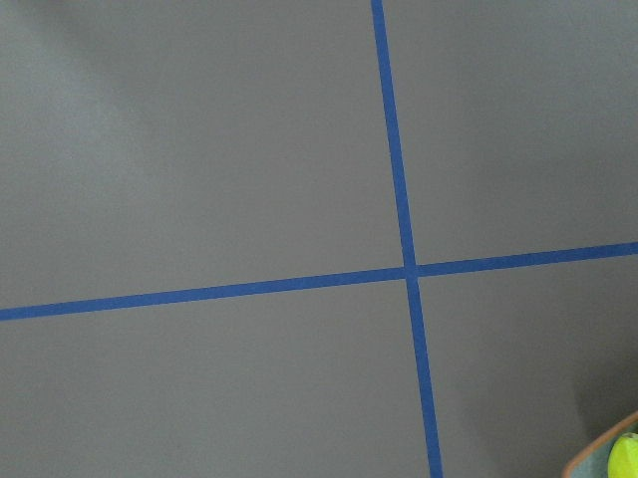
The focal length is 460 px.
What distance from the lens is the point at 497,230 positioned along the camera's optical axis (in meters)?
0.387

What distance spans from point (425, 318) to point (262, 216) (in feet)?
0.533

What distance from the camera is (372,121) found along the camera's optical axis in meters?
0.405

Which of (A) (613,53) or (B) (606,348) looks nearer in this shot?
(B) (606,348)

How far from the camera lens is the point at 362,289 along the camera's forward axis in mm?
390

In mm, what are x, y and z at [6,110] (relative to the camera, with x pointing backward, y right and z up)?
(-430, -292, 122)

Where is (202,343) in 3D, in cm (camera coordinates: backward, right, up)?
(-39.4, -9.9, -8.7)

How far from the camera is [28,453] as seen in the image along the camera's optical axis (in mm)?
394

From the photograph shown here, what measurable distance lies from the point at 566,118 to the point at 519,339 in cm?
19.2

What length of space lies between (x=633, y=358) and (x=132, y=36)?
1.691 ft

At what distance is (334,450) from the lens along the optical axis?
37.7 centimetres

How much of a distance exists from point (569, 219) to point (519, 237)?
0.044 metres

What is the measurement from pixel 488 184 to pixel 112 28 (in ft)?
1.220

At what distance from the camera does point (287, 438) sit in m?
0.381

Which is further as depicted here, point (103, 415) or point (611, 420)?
point (103, 415)

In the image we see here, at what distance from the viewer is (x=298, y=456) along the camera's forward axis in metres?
0.379

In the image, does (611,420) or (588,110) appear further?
(588,110)

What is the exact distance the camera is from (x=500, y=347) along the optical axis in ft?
1.237

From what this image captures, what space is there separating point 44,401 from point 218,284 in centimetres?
18.2

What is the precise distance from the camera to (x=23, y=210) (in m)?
0.418

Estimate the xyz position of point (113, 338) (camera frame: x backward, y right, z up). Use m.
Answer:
(-0.399, -0.178, -0.084)
